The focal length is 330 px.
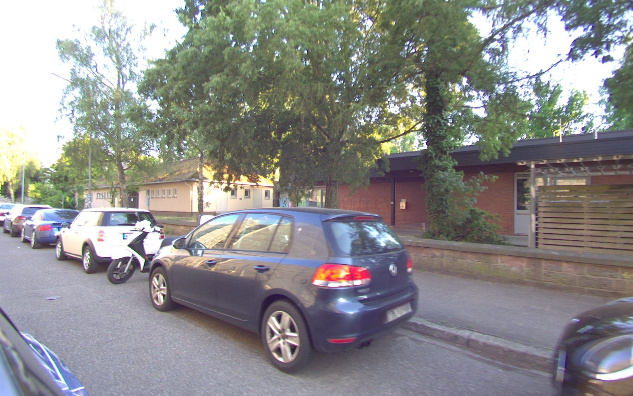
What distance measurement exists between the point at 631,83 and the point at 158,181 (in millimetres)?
33464

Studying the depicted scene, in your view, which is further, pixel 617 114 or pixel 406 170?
pixel 617 114

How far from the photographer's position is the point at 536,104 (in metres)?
7.33

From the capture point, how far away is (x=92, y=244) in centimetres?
703

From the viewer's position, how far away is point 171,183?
101 ft

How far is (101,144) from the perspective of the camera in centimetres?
1969

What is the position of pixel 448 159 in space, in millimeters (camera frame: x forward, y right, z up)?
(10654, 4420, 1181)

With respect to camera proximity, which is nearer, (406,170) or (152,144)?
(406,170)

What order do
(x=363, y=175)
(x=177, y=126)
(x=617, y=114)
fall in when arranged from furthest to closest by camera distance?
(x=617, y=114), (x=177, y=126), (x=363, y=175)

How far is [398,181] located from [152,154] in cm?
1721

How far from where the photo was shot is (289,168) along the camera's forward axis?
11.3 metres

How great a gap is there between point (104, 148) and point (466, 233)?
2282cm

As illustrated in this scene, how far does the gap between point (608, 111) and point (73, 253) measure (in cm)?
4164

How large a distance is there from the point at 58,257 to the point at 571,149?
17737mm

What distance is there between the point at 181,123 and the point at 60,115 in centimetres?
1551

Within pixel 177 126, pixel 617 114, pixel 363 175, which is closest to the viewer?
pixel 363 175

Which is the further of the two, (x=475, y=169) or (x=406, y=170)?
(x=406, y=170)

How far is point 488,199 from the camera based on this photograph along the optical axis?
616 inches

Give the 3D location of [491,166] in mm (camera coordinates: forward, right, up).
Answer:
(15716, 8588, 1420)

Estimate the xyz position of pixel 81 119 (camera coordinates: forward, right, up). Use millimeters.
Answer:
(21414, -14961, 4905)

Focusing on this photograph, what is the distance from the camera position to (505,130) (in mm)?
11276

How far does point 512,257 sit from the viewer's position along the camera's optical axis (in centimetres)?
577

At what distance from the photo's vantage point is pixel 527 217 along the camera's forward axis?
1475 centimetres
